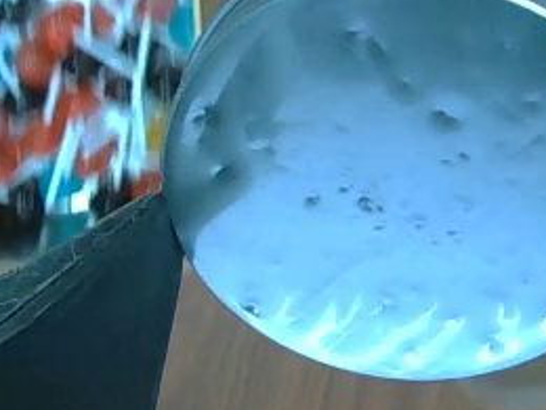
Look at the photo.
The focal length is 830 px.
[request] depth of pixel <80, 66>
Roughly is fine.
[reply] 11 inches.
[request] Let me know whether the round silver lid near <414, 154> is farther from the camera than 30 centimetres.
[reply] No.
